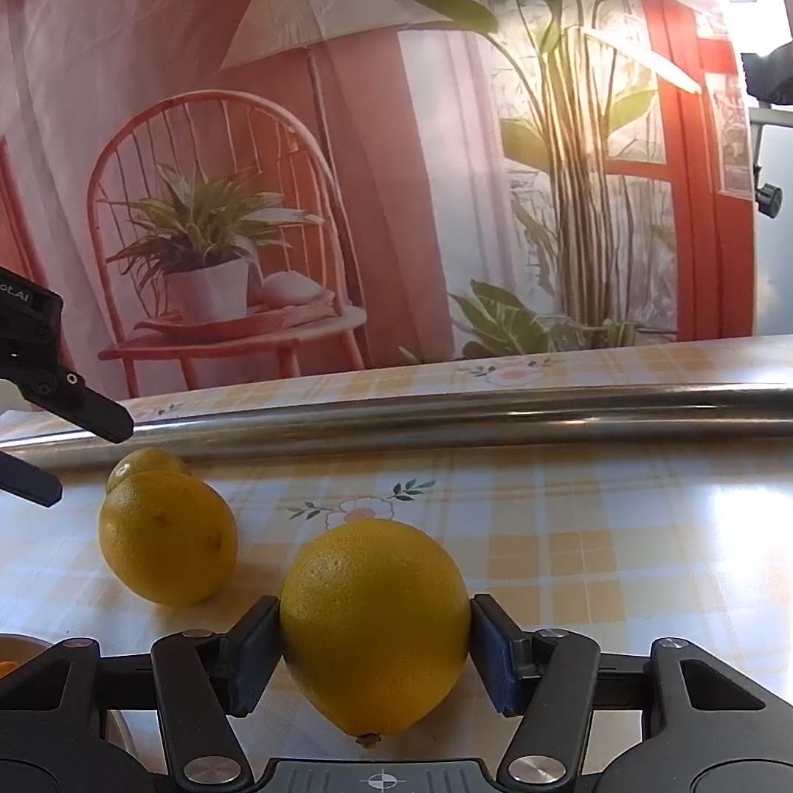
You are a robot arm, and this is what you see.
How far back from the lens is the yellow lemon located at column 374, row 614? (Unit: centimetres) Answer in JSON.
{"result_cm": 11.7}
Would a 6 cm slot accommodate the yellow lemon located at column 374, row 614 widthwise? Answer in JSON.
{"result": true}
